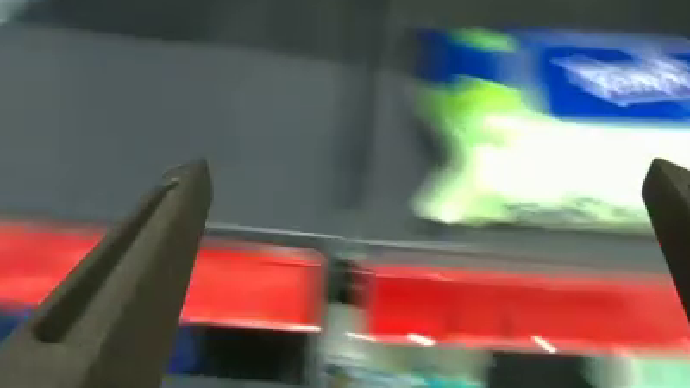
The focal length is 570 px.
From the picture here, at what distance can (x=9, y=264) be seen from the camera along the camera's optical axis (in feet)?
0.85

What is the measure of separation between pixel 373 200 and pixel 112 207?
11.8 cm

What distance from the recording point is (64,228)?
0.25 m

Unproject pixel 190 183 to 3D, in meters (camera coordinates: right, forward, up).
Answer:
(-0.029, 0.109, 0.002)

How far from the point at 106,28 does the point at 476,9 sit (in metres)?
0.23

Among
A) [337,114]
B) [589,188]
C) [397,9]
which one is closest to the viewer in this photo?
[589,188]

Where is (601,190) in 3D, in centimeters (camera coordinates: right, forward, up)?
(11.0, 23.4, 0.1)

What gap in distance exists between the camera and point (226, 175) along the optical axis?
0.28 metres

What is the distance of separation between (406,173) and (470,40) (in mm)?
77

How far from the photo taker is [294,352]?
62.8 cm

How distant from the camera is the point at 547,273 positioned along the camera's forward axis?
0.813ft

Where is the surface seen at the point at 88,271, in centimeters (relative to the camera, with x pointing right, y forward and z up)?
(-3.8, 8.7, -1.2)

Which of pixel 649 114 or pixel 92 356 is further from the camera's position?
pixel 649 114

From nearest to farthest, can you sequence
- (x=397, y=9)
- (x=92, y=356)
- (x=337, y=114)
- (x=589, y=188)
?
(x=92, y=356), (x=589, y=188), (x=337, y=114), (x=397, y=9)

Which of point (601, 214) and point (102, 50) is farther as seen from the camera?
point (102, 50)

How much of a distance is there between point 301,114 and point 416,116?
63 millimetres

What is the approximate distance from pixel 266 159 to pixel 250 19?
0.400 ft

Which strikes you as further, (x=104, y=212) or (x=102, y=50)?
(x=102, y=50)

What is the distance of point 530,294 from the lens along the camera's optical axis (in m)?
0.25

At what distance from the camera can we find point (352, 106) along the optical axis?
311 millimetres

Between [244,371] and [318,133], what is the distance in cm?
40.1

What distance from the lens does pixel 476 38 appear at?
0.29 meters

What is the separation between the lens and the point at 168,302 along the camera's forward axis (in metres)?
0.10
